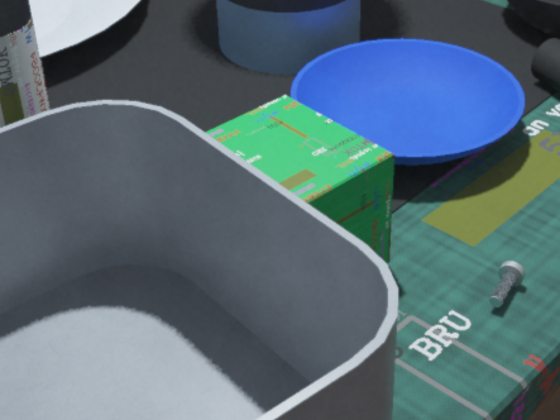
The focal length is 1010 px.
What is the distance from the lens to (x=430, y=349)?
16.28 inches

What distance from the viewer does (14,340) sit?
42.0cm

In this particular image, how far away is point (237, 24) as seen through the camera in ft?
1.951

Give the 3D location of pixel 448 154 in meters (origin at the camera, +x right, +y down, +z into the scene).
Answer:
(0.082, -0.027, 0.487)

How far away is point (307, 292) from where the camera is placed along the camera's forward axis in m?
0.369

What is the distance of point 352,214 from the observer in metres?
0.420

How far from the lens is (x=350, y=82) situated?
0.572 meters

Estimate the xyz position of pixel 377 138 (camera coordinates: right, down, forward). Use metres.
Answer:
(0.052, -0.038, 0.534)

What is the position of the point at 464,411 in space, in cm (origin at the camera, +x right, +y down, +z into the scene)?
(7.1, 7.8, 38.6)

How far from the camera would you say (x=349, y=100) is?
0.564 m

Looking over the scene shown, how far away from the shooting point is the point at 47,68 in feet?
2.010

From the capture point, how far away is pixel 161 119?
404mm
